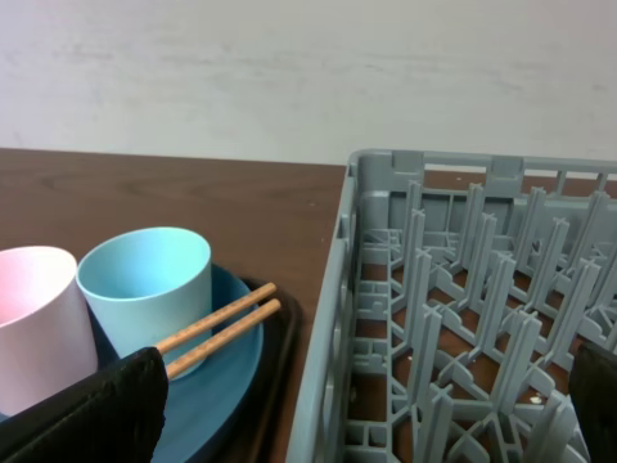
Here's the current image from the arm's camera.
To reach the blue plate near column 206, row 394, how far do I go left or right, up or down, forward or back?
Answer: left 10.1 centimeters, then down 14.1 centimeters, then forward 13.1 centimeters
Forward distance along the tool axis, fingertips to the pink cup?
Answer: 10.1 centimeters
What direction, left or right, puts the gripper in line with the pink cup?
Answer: left
